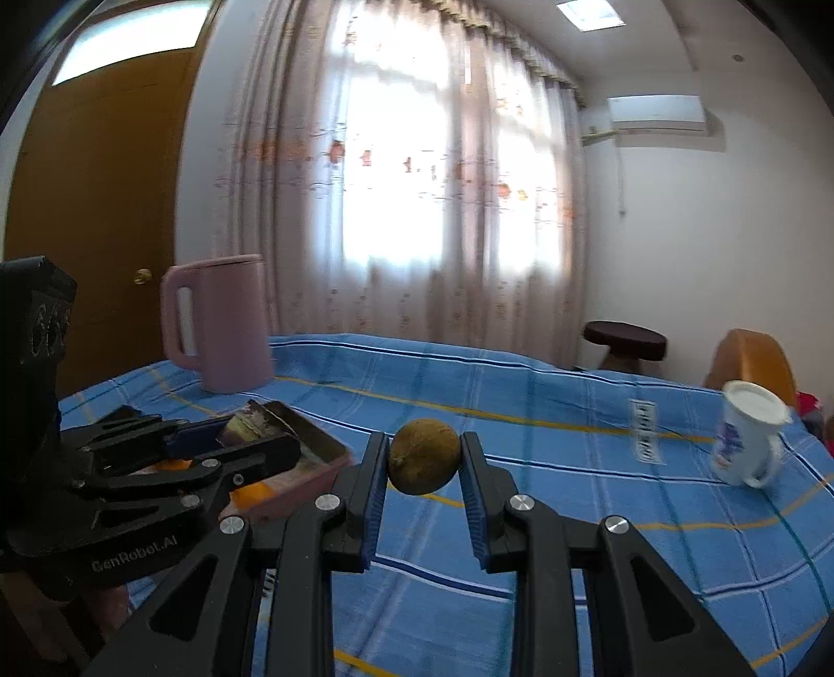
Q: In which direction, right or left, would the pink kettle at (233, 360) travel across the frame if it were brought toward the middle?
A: right
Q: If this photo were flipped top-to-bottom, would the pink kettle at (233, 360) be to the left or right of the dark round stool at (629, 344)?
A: left
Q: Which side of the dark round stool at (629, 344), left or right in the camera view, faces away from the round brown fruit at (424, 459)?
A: right
